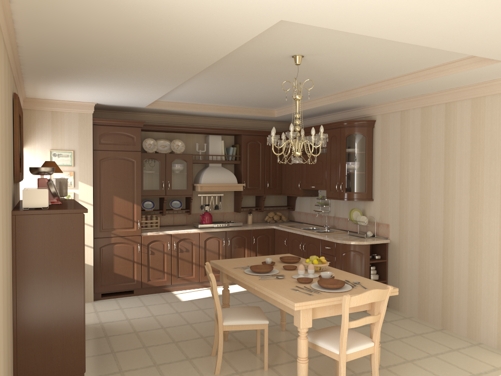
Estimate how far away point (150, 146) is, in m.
6.146
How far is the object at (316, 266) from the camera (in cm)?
381.5
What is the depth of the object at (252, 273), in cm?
372.8
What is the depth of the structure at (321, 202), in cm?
643.7
